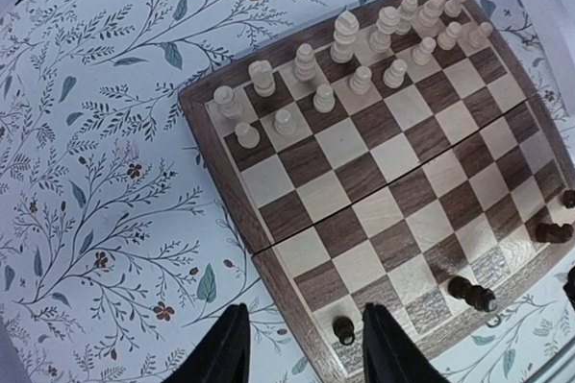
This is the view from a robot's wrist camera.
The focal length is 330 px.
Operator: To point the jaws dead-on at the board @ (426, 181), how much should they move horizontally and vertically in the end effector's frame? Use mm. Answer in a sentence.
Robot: The sideways and vertical offset from the gripper's axis to the board @ (426, 181) is 90 mm right and 33 mm down.
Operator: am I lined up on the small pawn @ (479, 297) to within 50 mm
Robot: No.
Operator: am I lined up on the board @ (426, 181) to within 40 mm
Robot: No.
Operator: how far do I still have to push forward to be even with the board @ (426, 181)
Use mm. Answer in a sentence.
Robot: Ignoring sideways offset, the board @ (426, 181) is ahead of the fingertips along the tool axis by 141 mm.
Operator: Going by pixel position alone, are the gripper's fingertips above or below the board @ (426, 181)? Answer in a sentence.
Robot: The gripper's fingertips appear below the board @ (426, 181) in the photo.
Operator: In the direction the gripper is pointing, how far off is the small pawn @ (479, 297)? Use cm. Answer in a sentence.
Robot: The gripper's remaining advance to be level with the small pawn @ (479, 297) is 5.8 cm.
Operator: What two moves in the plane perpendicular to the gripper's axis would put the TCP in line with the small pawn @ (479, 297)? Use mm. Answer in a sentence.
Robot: In the tool frame, pointing the fingers straight at the small pawn @ (479, 297) calls for a shift of 112 mm right and 73 mm down.
